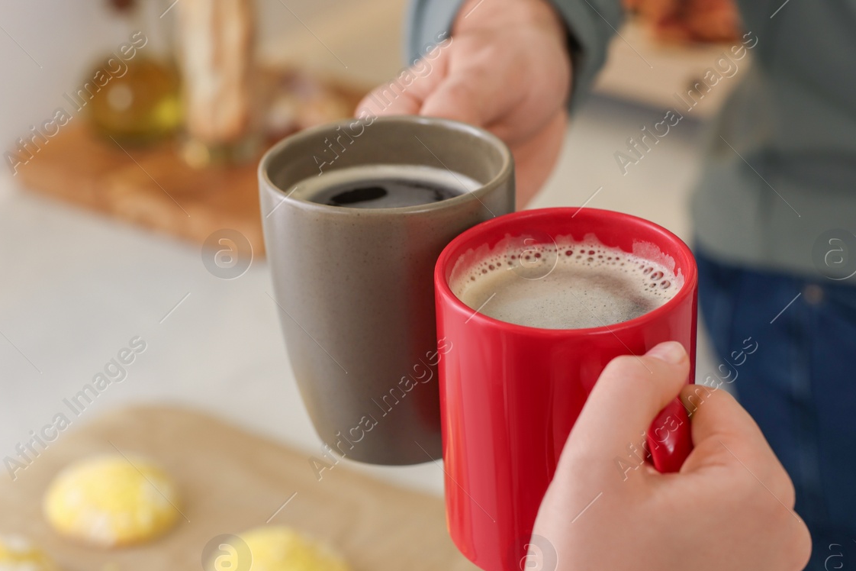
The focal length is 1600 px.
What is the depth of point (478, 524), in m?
0.479
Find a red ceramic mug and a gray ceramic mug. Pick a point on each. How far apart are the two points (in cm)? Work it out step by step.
Red ceramic mug: pixel (538, 384), depth ~ 43.9 cm
Gray ceramic mug: pixel (373, 277), depth ~ 47.4 cm
Offset across the image ~ 5.6 cm
Depth offset = 47.4 - 43.9 = 3.5 cm
Total distance = sqrt(offset across the image**2 + depth offset**2) = sqrt(5.6**2 + 3.5**2) = 6.6 cm
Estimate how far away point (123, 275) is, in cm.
101.4
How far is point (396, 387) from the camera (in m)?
0.501
